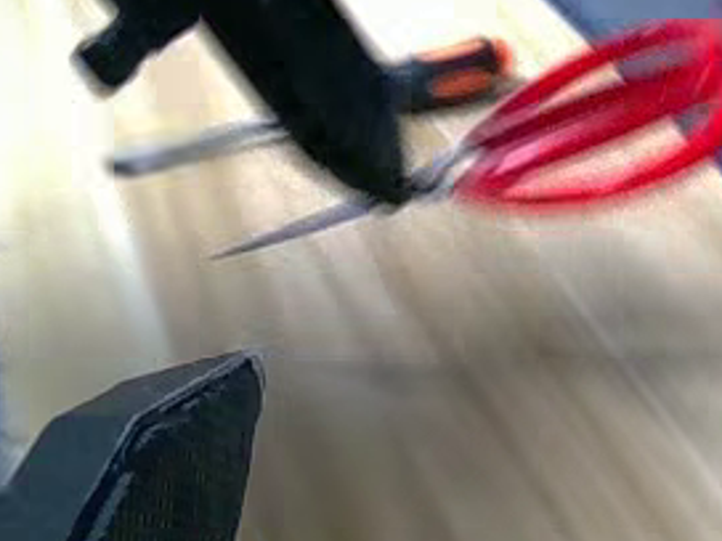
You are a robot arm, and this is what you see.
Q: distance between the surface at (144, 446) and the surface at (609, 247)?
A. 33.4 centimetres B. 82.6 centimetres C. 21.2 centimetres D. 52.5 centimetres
A
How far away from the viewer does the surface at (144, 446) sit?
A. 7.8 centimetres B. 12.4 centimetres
A
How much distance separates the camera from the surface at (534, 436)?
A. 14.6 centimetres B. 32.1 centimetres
B
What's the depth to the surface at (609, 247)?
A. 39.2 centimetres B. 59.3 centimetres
A
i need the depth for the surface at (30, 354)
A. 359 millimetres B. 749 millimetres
A
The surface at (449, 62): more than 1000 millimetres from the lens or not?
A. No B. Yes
A
